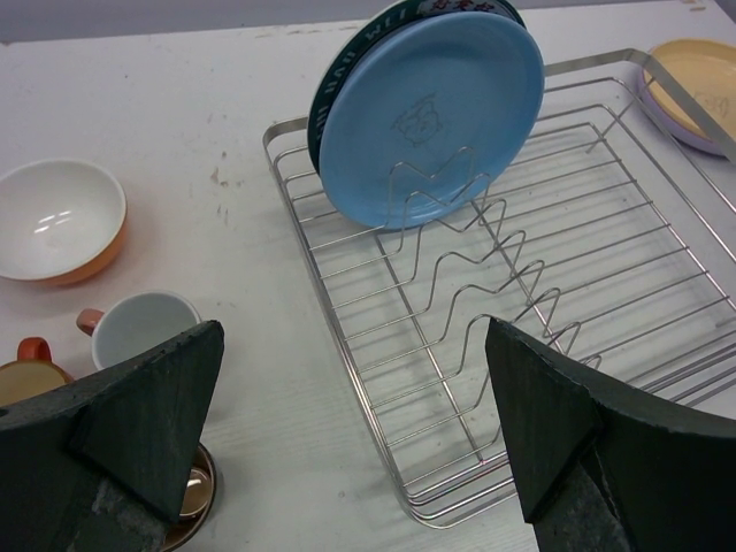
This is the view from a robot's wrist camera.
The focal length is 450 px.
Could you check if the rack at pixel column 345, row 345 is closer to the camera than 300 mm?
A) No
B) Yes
A)
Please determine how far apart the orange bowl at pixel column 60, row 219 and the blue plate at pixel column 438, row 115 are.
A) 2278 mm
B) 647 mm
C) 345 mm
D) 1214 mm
C)
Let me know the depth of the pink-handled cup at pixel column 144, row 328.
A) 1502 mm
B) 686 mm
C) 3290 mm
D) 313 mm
D)
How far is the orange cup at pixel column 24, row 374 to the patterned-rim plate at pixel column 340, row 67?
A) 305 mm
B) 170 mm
A)
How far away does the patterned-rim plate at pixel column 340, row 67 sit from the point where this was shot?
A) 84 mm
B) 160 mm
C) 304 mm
C)
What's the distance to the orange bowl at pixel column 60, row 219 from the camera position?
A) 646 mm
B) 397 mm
B)
